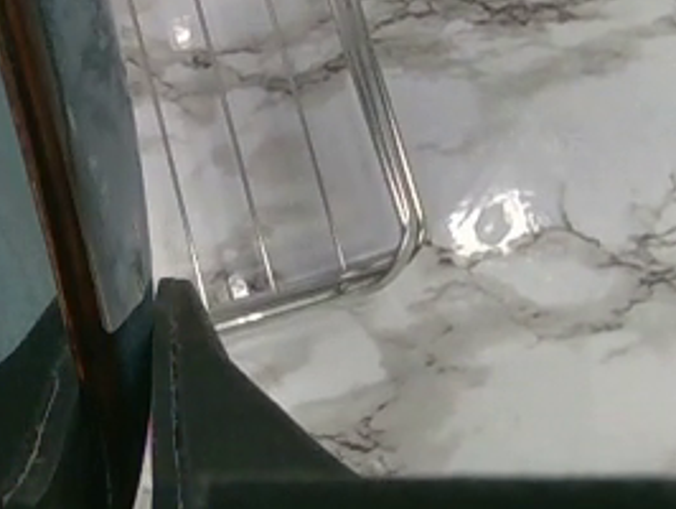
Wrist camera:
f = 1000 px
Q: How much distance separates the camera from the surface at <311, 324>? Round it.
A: 0.42 metres.
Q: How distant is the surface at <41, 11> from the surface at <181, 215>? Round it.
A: 0.33 metres.
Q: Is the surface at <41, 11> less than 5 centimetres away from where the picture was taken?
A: No.
